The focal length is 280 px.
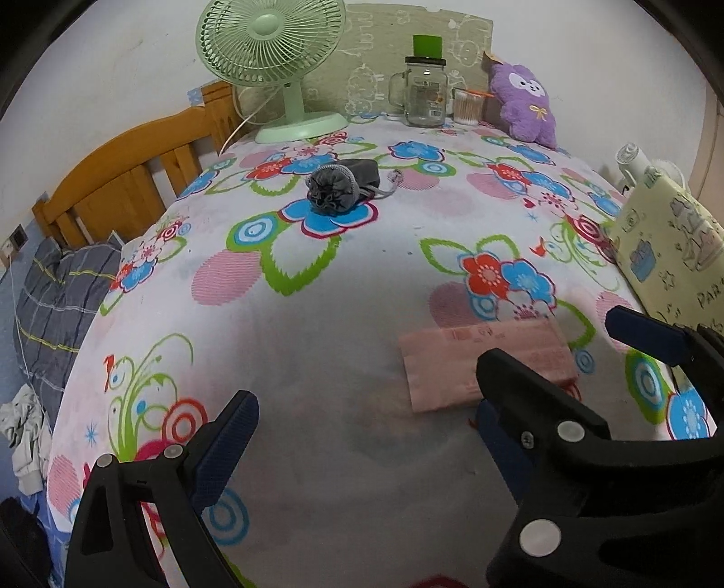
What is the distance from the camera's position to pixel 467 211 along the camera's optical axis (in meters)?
0.21

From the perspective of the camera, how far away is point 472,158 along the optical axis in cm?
30.3

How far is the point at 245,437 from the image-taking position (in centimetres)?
9.5

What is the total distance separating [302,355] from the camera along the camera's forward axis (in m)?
0.14

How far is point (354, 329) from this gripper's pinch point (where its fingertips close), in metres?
0.03

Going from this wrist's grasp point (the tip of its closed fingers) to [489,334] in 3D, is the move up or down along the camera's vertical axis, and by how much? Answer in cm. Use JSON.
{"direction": "up", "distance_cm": 2.6}

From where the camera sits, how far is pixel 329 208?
207 millimetres

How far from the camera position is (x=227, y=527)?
82 mm

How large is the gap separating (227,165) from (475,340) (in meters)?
0.41

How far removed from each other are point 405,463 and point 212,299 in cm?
14.9

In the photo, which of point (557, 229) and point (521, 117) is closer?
point (557, 229)

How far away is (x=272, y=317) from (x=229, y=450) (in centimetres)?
8.4

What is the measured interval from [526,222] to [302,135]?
36.4cm

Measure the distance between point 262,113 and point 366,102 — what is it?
0.756 ft

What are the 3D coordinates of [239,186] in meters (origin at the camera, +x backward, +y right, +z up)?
(-0.275, -0.146, 0.151)

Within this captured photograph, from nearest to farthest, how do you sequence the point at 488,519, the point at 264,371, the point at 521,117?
the point at 488,519 → the point at 264,371 → the point at 521,117

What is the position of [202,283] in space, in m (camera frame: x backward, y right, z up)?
(-0.173, -0.116, 0.023)

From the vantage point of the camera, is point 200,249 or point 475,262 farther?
point 200,249

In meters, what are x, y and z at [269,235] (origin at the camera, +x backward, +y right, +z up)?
(-0.203, -0.075, 0.063)

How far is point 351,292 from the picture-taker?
0.525ft

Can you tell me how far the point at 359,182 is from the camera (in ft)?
0.66

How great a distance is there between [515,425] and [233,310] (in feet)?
0.51

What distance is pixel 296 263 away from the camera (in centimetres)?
17.9

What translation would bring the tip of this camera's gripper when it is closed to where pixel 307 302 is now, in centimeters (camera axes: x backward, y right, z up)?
(-2.7, -3.2, 4.3)

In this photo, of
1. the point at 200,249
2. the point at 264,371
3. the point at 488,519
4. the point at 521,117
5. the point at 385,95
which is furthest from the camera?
the point at 385,95

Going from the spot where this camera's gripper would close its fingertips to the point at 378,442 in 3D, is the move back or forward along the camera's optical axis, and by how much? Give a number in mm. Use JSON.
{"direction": "back", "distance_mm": 23}

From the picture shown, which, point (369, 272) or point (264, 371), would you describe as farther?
point (369, 272)
